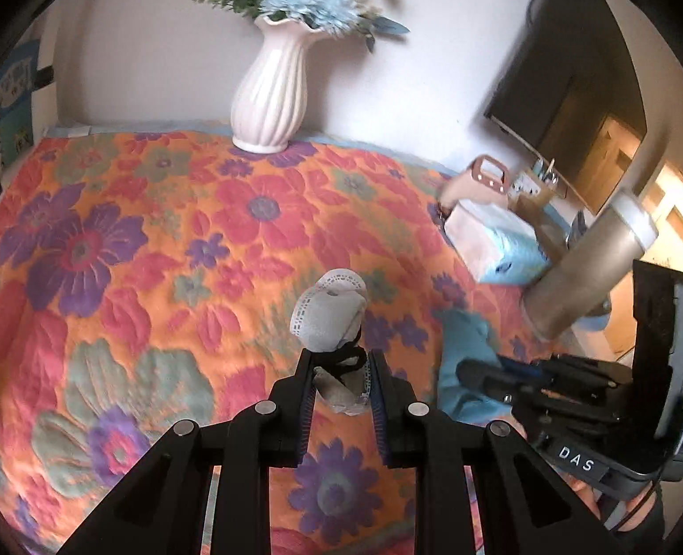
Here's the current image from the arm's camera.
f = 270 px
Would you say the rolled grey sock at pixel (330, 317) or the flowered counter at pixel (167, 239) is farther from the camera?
The flowered counter
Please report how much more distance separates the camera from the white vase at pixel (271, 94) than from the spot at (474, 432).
About 17.9cm
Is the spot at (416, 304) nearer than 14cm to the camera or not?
No
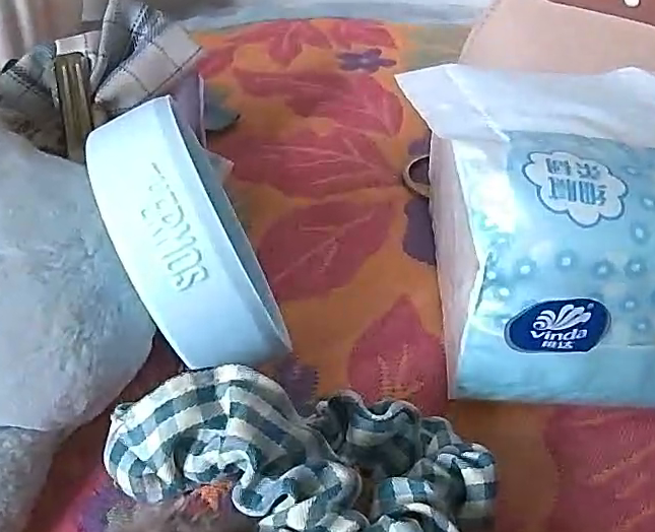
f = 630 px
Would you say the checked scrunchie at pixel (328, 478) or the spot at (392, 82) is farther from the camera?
The spot at (392, 82)
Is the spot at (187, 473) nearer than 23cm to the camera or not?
Yes
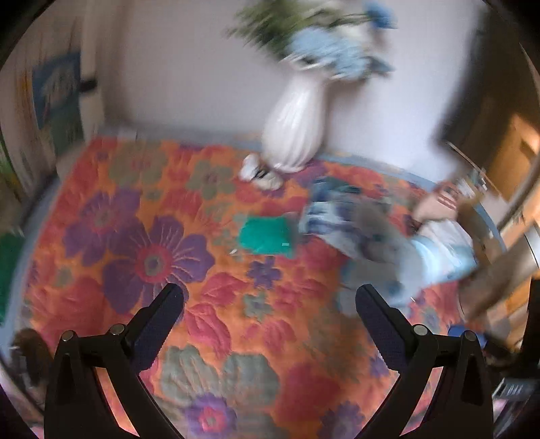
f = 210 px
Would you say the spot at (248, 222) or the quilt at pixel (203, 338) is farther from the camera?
The spot at (248, 222)
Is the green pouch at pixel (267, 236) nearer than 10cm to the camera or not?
No
